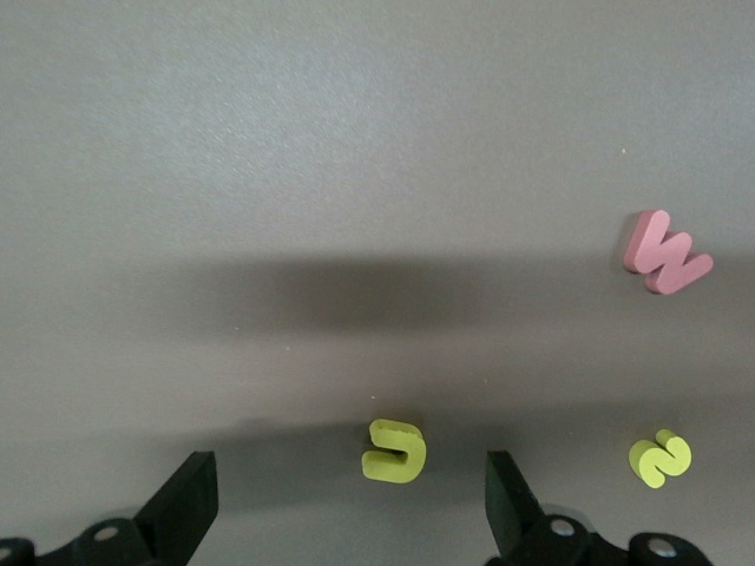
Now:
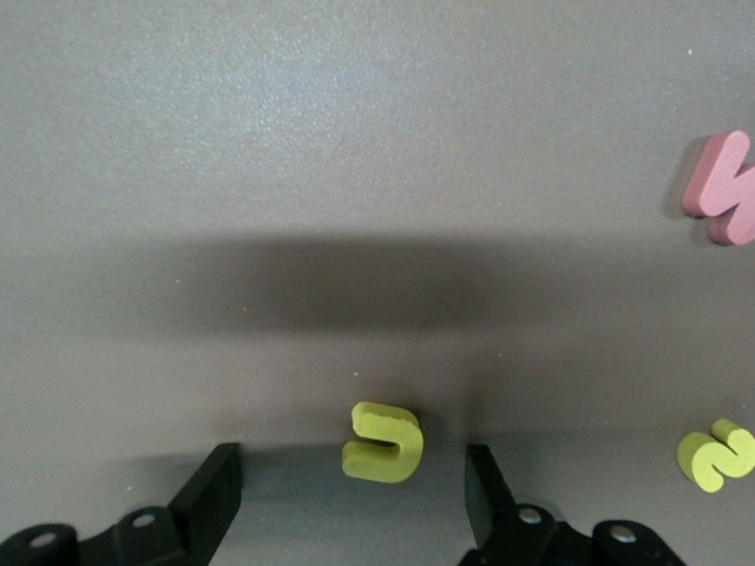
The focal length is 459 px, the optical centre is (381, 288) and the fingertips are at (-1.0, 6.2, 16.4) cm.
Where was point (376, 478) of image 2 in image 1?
[390, 479]
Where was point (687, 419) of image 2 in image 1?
[636, 429]
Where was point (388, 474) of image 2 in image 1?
[399, 476]
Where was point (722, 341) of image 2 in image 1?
[660, 367]
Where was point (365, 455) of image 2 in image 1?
[380, 461]
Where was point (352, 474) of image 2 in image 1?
[370, 476]
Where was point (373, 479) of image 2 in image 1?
[387, 480]
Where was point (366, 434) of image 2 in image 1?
[381, 445]
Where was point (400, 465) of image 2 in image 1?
[408, 468]
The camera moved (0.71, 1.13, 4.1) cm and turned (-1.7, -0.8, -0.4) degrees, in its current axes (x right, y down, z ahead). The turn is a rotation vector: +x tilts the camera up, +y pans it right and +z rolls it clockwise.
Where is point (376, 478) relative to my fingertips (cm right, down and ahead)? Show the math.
Same point in image 1: (390, 479)
Lens distortion: small
Without the rotation = (390, 479) rotated by (1.7, 0.8, 0.4) degrees = (395, 463)
Shift in x = 395 − 376 = 19 px
Pixels from centre = 395 − 381 = 14 px
Depth = (focal length × move right − pixels from centre × move ahead) ÷ shift = (459 × 0.71 − 14 × 4.1) ÷ 19 = (325.89 − 57.4) ÷ 19 = 268.49 ÷ 19 = 14.1 cm
Right of the camera = (x − centre x) × depth ÷ focal length = (376 − 381) × 14.1 ÷ 459 = -0.2 cm
Down from the camera = (y − centre y) × depth ÷ focal length = (478 − 288) × 14.1 ÷ 459 = 5.8 cm
From the fingertips = (right, down, depth) − fingertips = (-0.2, 5.8, 14.1) − (-1.0, 6.2, 16.4) = (0.8, -0.4, -2.3) cm
Is that point where the fingertips would close? yes
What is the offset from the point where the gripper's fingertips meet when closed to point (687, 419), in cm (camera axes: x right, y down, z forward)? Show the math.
Same point in image 1: (636, 429)
Lens distortion: small
Without the rotation = (636, 429) rotated by (1.7, 0.8, 0.4) degrees = (641, 417)
Shift in x = 641 − 687 = -46 px
Pixels from centre = 641 − 381 = 260 px
Depth = (focal length × move right − pixels from centre × move ahead) ÷ shift = (459 × 0.71 − 260 × 4.1) ÷ (-46) = (325.89 − 1066) ÷ (-46) = -740.11 ÷ (-46) = 16.1 cm
Right of the camera = (x − centre x) × depth ÷ focal length = (687 − 381) × 16.1 ÷ 459 = 10.7 cm
Down from the camera = (y − centre y) × depth ÷ focal length = (419 − 288) × 16.1 ÷ 459 = 4.6 cm
From the fingertips = (right, down, depth) − fingertips = (10.7, 4.6, 16.1) − (-1.0, 6.2, 16.4) = (11.7, -1.6, -0.3) cm
Is that point where the fingertips would close? no
